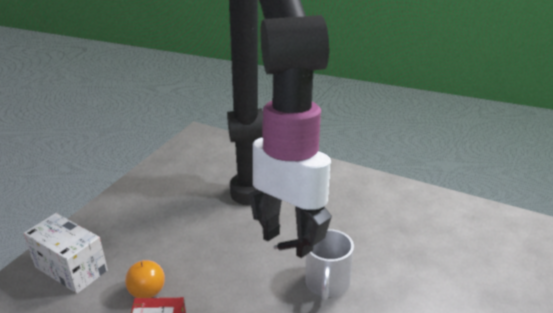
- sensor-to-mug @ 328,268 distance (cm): 88
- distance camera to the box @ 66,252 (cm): 90
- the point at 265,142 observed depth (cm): 65
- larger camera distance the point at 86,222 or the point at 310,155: point at 86,222
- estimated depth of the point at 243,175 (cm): 110
